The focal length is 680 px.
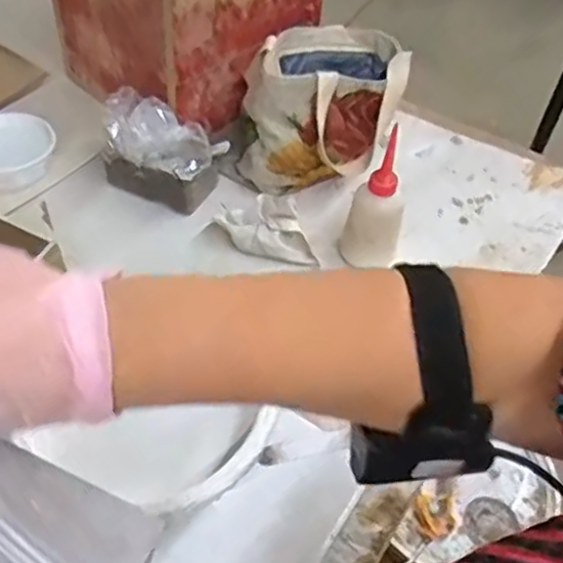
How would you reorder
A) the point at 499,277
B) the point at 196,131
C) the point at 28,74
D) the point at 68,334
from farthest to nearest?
the point at 28,74
the point at 196,131
the point at 499,277
the point at 68,334

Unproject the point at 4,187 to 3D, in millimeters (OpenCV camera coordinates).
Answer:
(-332, -112, 814)

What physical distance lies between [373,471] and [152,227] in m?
0.53

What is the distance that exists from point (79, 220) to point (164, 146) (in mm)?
134

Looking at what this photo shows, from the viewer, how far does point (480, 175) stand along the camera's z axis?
0.90 meters

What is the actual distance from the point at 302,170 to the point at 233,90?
0.483 ft

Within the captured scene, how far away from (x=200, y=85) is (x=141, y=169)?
12.4cm

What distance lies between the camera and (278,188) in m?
0.84

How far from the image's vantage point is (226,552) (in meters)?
0.56

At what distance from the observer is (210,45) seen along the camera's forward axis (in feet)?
2.58

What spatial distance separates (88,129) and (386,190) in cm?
40.6

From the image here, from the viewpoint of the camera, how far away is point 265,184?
2.741 ft

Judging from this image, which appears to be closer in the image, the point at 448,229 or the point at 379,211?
the point at 379,211

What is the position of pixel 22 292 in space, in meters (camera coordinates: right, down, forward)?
(-0.104, 0.004, 0.272)

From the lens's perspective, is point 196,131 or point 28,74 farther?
point 28,74

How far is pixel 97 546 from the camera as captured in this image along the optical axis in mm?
281

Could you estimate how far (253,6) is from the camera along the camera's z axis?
806 mm

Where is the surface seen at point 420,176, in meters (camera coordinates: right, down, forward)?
(0.183, -0.138, 0.898)

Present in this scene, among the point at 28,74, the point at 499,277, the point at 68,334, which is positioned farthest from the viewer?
the point at 28,74

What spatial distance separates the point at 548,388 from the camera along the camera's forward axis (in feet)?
0.93

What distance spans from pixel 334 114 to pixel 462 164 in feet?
0.70

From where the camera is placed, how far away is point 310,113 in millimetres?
771
